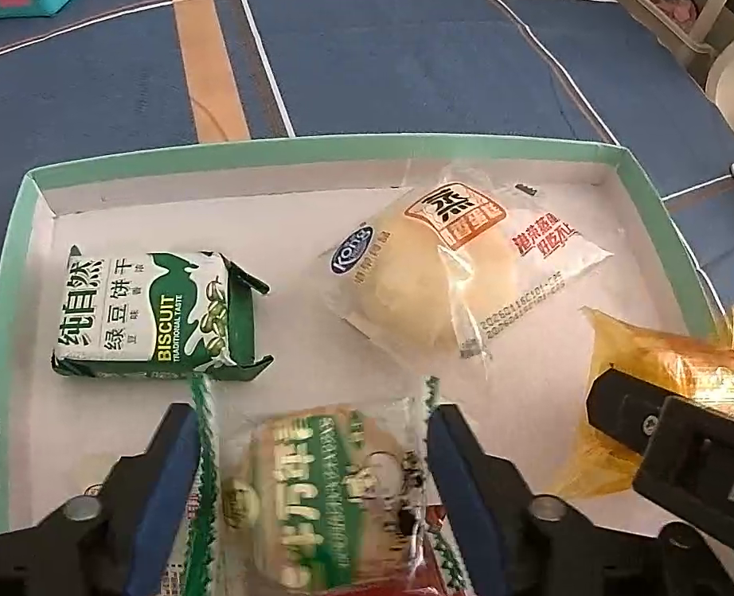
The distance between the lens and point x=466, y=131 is 0.248 meters.
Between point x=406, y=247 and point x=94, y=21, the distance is 0.269 meters.
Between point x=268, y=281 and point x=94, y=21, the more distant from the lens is point x=94, y=21.
